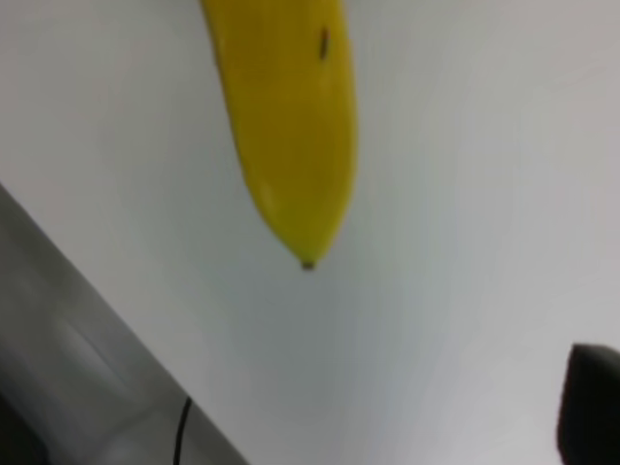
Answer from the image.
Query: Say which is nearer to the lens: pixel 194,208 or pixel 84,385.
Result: pixel 194,208
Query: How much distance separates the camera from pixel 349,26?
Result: 353 millimetres
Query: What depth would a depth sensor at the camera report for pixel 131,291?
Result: 382 millimetres
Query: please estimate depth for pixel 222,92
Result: 364 millimetres
